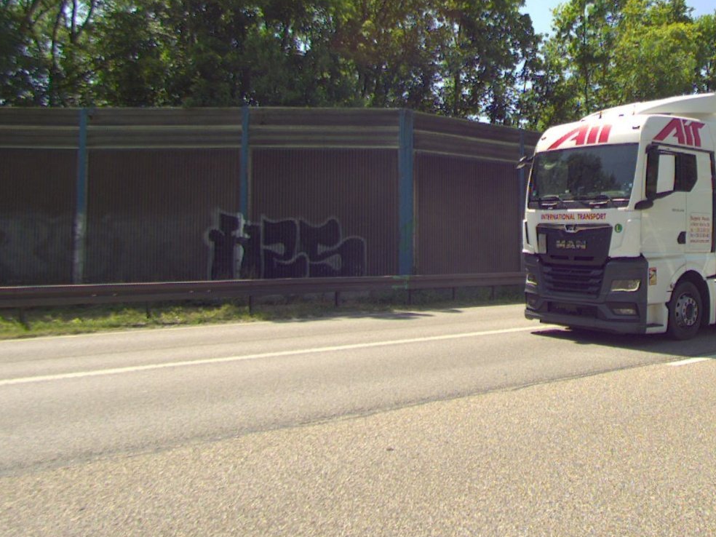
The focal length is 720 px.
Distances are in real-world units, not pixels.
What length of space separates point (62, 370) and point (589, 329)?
7892 millimetres

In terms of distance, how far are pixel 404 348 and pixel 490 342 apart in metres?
1.41

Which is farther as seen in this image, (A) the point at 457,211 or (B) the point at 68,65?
(B) the point at 68,65

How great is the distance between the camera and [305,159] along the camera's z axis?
18.7m

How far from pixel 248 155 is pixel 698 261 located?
11.8 meters

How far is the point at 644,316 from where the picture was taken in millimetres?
10156

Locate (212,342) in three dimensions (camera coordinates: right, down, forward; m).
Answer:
(-2.10, 1.04, 11.19)

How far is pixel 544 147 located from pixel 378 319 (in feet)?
15.0

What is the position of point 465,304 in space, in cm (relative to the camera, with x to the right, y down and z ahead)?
(258, 83, 1716)

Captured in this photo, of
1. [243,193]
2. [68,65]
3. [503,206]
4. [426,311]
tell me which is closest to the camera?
[426,311]

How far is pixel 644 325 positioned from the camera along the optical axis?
33.3ft

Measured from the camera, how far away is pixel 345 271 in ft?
60.8

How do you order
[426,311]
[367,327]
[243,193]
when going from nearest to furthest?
1. [367,327]
2. [426,311]
3. [243,193]

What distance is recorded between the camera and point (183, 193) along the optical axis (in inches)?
745

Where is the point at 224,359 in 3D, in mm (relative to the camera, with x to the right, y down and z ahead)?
(-1640, 1097, 9543)

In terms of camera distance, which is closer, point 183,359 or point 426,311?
point 183,359

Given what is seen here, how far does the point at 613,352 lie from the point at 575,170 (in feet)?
13.8

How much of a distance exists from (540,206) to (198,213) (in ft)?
32.8

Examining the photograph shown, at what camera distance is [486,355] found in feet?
30.8

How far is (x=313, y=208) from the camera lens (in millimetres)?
18672

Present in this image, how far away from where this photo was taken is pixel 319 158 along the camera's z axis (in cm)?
1864

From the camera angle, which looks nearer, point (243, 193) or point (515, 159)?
point (243, 193)

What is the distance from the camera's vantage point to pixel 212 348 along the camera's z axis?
10.5 metres
